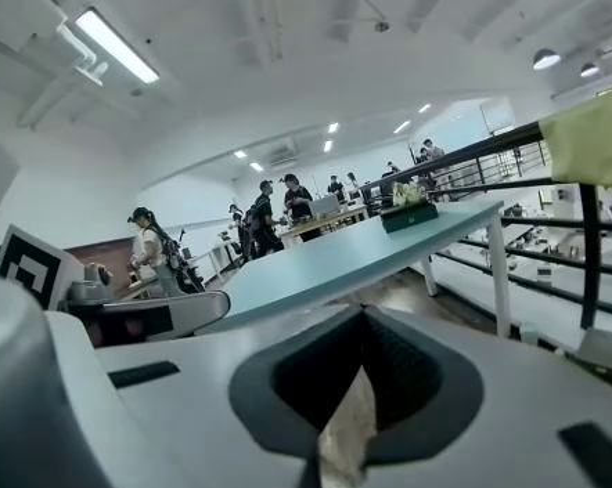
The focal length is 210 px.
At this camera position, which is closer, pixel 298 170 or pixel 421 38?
pixel 421 38

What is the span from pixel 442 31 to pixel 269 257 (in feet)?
15.951

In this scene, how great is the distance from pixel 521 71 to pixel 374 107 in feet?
13.769

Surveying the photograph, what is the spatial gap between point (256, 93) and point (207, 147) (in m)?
1.127

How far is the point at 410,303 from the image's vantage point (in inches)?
59.38

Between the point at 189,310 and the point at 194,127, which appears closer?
the point at 189,310

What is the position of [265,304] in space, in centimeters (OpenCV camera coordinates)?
(-11.6, 17.0, 60.6)

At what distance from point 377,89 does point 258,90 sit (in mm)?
1924

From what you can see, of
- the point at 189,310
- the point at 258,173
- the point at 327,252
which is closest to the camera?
the point at 189,310

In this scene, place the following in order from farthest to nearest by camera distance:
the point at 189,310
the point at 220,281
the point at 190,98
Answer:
the point at 220,281 → the point at 190,98 → the point at 189,310

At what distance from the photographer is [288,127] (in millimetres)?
2929

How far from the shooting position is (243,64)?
103.74 inches

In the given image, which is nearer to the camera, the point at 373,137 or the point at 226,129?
the point at 226,129

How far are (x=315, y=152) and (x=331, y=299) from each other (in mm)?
5170

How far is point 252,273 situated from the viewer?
104.1cm

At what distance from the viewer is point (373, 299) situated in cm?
185.3

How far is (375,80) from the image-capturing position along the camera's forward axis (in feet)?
8.702

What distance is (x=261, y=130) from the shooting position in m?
2.949

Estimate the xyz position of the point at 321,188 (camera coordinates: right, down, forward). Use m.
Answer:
(0.386, -1.443, 5.383)

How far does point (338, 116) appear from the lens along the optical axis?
285.7 cm

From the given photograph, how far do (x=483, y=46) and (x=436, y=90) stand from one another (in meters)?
1.973

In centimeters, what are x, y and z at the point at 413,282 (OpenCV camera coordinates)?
(95.1, 38.3, 174.9)

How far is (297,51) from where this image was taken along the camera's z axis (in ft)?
8.430
